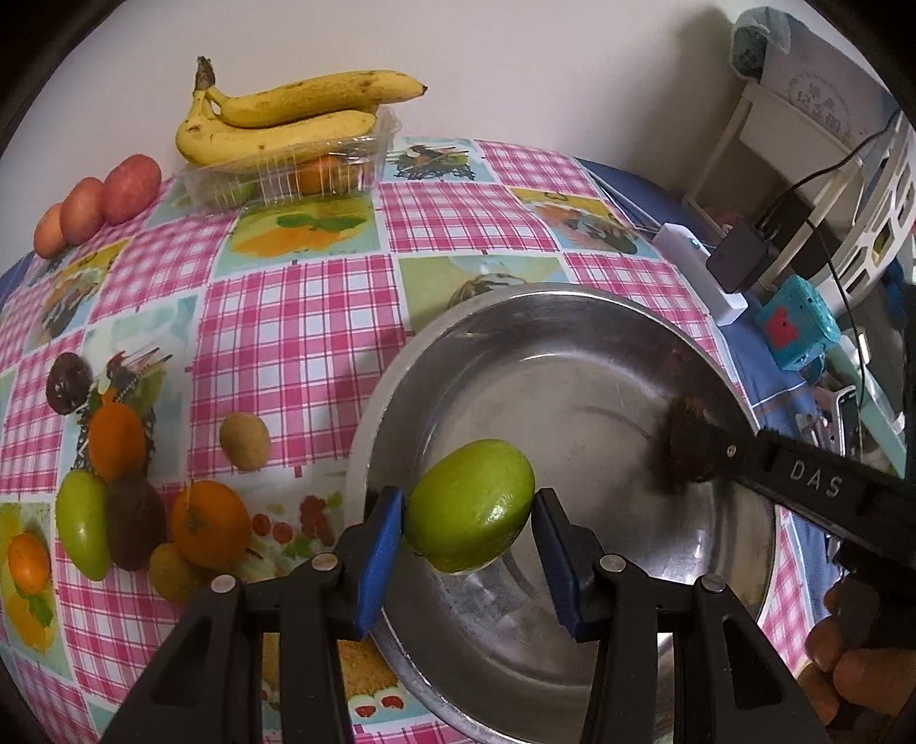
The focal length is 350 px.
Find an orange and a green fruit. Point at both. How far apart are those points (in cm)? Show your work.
Orange: at (211, 528), depth ~ 10.1 cm
Green fruit: at (469, 507), depth ~ 10.4 cm
Gap in the image plane ~ 9.7 cm
Depth gap = 10.4 - 10.1 = 0.3 cm
Straight-line distance = sqrt(gap in the image plane**2 + depth gap**2) = sqrt(9.7**2 + 0.3**2) = 9.7 cm
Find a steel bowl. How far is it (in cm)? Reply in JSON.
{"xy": [571, 373], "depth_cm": 19.1}
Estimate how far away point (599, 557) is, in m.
0.08
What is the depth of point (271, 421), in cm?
14.9
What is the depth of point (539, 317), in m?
0.18
